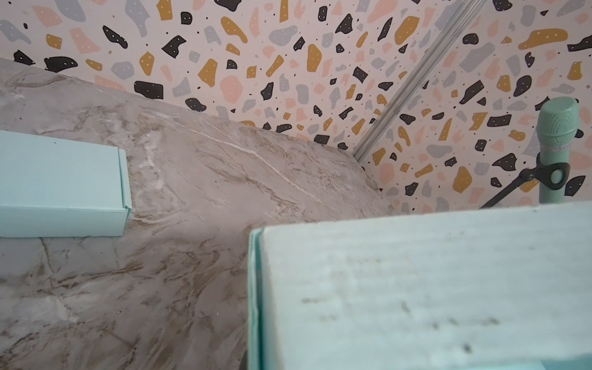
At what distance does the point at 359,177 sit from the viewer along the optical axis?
82.6 centimetres

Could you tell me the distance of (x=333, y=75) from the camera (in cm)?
75.2

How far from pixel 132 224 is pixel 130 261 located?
52mm

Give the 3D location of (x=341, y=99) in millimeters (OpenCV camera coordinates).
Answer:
(120, -219, 815)

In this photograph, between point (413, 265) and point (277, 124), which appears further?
point (277, 124)

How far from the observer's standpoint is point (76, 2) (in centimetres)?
42.7

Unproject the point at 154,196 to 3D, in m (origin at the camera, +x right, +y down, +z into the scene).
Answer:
(-0.202, 0.016, 0.371)

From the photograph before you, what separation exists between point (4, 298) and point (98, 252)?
82 millimetres

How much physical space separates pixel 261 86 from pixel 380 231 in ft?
2.124

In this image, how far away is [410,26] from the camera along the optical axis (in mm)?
764

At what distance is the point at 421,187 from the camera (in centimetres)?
83.6

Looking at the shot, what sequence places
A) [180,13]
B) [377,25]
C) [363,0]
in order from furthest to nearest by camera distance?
[377,25]
[363,0]
[180,13]

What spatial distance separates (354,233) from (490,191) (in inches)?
30.67

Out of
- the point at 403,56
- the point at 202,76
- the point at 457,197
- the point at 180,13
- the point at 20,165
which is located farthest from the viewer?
the point at 403,56

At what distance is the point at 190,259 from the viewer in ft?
1.095

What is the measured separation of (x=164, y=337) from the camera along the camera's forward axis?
0.253 metres

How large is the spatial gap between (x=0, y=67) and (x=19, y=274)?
1.141 ft

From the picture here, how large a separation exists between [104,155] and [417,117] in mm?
816

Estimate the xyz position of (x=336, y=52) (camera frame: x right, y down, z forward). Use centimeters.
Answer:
(9.3, -29.6, 71.5)

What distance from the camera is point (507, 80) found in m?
0.730

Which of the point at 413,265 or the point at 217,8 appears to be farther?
the point at 217,8

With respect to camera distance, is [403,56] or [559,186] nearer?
[559,186]

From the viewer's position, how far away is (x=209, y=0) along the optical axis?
0.518m
